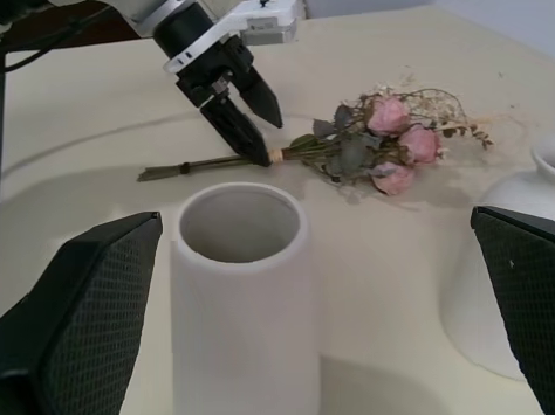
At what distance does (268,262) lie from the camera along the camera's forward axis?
0.164 m

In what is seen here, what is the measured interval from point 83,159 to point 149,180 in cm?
7.9

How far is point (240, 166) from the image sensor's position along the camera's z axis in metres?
0.438

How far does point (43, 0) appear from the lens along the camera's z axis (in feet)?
0.993

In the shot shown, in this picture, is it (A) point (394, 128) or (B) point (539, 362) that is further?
(A) point (394, 128)

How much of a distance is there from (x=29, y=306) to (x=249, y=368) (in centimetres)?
13.3

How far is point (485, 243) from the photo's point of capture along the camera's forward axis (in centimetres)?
10.0

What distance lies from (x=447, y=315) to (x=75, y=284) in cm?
27.1

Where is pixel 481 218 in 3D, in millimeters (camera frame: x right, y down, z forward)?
(45, 2, 100)

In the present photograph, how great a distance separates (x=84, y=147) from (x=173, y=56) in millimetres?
163

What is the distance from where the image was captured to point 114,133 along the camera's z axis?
0.480m

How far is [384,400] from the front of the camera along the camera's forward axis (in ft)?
0.851

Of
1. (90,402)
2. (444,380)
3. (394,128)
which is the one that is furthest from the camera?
(394,128)

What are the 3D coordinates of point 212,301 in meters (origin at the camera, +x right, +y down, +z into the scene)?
(-0.023, 0.034, 0.168)

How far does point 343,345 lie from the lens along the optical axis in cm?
28.7

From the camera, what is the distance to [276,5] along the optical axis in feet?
1.161

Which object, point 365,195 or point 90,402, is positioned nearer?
point 90,402

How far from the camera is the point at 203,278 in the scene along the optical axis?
0.164 meters

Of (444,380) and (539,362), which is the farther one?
(444,380)

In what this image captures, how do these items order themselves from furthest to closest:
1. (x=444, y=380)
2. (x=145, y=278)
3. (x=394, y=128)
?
(x=394, y=128) → (x=444, y=380) → (x=145, y=278)

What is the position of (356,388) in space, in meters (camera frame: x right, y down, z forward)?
(0.045, 0.102, 0.264)

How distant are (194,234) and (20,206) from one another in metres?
0.268

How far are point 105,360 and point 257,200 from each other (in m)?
0.132
